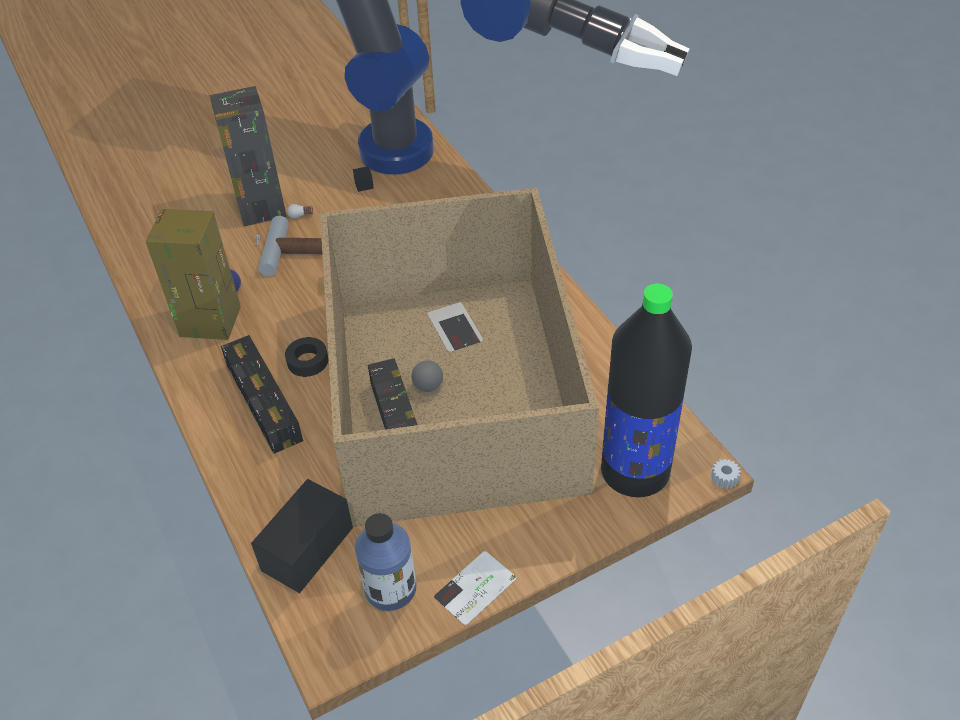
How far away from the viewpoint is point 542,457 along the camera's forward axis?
1239mm

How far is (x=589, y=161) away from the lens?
284.1 centimetres

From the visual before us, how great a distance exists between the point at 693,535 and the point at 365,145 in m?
0.97

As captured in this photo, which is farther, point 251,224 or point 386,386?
point 251,224

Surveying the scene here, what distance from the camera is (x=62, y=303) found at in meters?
2.54

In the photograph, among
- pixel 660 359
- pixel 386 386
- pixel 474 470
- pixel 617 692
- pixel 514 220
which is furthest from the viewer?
pixel 514 220

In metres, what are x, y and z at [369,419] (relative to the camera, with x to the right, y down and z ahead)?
(-0.147, 0.079, 1.400)

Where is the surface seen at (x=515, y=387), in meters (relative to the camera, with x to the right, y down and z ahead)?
(0.048, 0.037, 1.429)

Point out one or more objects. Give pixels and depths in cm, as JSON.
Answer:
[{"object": "block", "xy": [363, 178], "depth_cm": 171.2}, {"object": "gear", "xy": [725, 473], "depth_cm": 132.5}]

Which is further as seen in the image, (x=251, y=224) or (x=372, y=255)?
(x=251, y=224)

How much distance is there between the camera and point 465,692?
1842 millimetres

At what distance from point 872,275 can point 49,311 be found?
1974mm

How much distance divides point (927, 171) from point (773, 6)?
0.89 m

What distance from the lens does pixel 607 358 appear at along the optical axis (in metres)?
1.46

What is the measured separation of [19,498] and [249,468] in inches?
40.86

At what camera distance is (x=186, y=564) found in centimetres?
203.5

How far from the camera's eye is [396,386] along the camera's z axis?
4.530 feet

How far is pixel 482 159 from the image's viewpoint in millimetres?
2862
